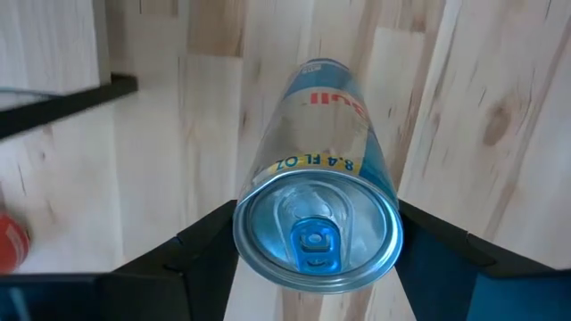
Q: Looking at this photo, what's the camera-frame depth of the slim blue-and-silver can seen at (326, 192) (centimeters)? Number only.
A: 8.6
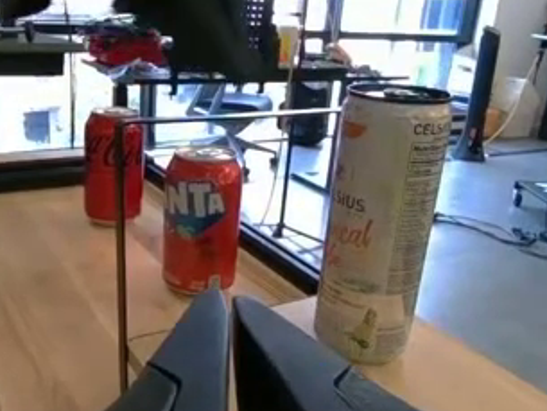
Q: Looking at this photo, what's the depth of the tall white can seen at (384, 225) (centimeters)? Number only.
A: 31.9
